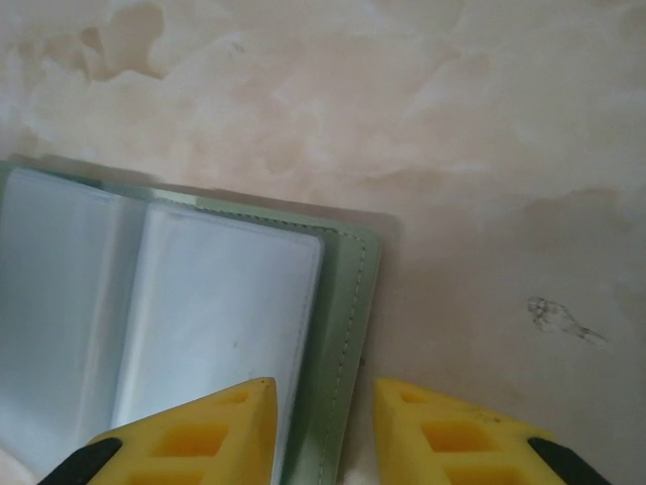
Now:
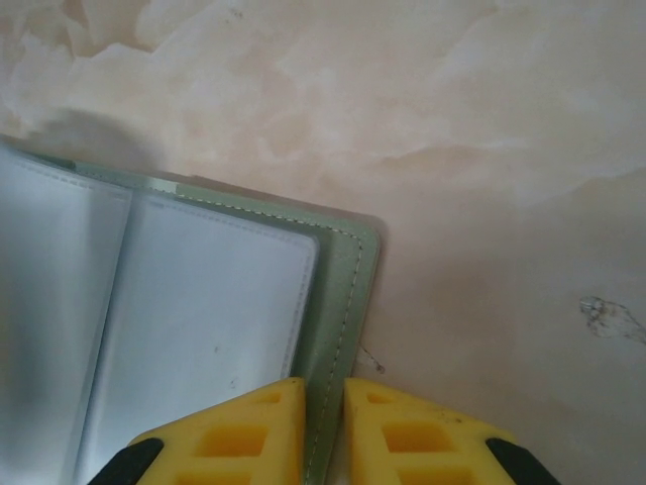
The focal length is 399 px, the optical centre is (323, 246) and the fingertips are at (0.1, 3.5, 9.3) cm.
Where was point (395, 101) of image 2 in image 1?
[375, 129]
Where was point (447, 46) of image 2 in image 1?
[419, 85]
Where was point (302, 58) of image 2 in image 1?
[295, 89]
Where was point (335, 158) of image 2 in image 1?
[323, 176]
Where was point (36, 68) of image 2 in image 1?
[54, 89]
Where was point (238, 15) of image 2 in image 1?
[240, 50]
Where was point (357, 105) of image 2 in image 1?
[342, 131]
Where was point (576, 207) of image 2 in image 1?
[524, 223]
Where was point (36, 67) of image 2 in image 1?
[54, 88]
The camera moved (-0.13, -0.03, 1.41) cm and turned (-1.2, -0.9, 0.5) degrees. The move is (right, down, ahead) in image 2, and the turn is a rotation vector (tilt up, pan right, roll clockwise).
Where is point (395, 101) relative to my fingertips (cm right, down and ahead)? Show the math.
In image 1: (375, 129)
Lens distortion: small
Corrected for the turn = (375, 129) rotated by (1.2, 0.9, -0.5) degrees = (381, 119)
Parallax in y = 119 - 101 = 18 px
Pixels from centre = 119 - 246 = -127 px
Depth = (focal length · move down - pixels from centre · move ahead) / parallax = (399 · (-0.03) - (-127) · 1.41) / 18 = (-11.97 - (-179.07)) / 18 = 167.1 / 18 = 9.3 cm
Right of the camera = (x - centre x) · depth / focal length = (395 - 323) · 9.3 / 399 = 1.7 cm
Down from the camera = (y - centre y) · depth / focal length = (101 - 246) · 9.3 / 399 = -3.4 cm
From the fingertips = (right, down, depth) - fingertips = (1.7, -3.4, 9.3) - (0.1, 3.5, 9.3) = (1.6, -6.9, 0.0) cm
Between the fingers? no
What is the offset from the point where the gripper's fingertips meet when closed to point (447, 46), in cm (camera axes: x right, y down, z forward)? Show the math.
In image 1: (419, 85)
Lens distortion: small
Corrected for the turn = (419, 85) rotated by (1.2, 0.9, -0.5) degrees = (425, 74)
Parallax in y = 74 - 46 = 28 px
Pixels from centre = 74 - 246 = -172 px
Depth = (focal length · move down - pixels from centre · move ahead) / parallax = (399 · (-0.03) - (-172) · 1.41) / 28 = (-11.97 - (-242.52)) / 28 = 230.55 / 28 = 8.2 cm
Right of the camera = (x - centre x) · depth / focal length = (447 - 323) · 8.2 / 399 = 2.5 cm
Down from the camera = (y - centre y) · depth / focal length = (46 - 246) · 8.2 / 399 = -4.1 cm
From the fingertips = (right, down, depth) - fingertips = (2.5, -4.1, 8.2) - (0.1, 3.5, 9.3) = (2.4, -7.6, -1.1) cm
Between the fingers? no
